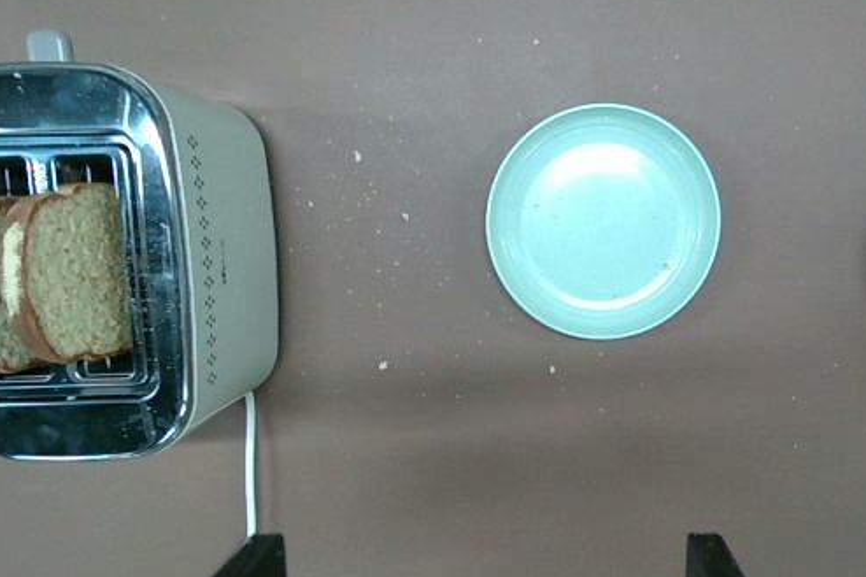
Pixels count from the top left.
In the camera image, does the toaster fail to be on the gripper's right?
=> yes
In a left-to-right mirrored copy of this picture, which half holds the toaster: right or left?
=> right
